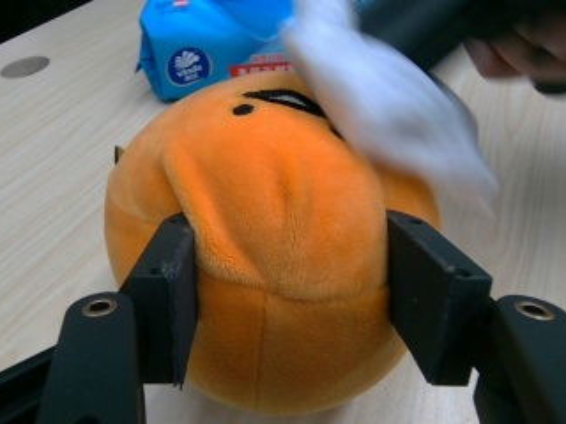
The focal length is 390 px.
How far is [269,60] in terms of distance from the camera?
297mm

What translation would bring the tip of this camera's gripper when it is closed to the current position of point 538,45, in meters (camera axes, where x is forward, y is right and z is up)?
(0.038, 0.095, 0.071)

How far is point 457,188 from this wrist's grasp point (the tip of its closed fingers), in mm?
51

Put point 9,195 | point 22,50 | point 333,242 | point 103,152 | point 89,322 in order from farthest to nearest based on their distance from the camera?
point 22,50 > point 103,152 > point 9,195 > point 333,242 > point 89,322

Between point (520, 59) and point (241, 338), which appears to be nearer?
point (241, 338)

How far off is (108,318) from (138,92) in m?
0.318

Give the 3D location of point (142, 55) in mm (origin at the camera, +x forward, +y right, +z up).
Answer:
(293, -110, 123)

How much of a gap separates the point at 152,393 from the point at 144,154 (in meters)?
0.113

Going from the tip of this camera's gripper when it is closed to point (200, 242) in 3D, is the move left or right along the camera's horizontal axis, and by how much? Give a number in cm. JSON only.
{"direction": "left", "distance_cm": 2.0}

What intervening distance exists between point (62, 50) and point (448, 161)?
1.462ft

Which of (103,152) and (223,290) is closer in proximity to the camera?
(223,290)

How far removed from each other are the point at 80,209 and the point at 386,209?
0.209 m

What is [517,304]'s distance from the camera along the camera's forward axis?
2.75 inches

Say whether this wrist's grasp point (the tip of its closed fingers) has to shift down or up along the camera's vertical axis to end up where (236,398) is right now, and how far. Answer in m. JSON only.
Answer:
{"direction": "down", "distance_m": 0.037}

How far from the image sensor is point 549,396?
0.051m

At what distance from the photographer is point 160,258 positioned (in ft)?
0.237

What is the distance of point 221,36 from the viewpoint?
0.284 meters

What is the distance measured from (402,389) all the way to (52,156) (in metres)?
0.274

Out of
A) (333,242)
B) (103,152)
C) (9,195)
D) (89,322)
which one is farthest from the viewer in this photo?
(103,152)

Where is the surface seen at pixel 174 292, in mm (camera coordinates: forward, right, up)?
(68, -20, -15)

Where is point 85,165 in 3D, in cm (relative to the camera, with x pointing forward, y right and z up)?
(26.7, -14.2, 3.4)

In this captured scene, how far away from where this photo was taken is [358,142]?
9.1 cm

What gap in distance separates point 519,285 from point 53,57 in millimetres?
461

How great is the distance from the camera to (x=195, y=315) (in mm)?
83

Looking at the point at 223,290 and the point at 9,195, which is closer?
the point at 223,290

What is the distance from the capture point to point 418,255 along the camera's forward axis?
0.081 m

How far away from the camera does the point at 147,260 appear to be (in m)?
0.072
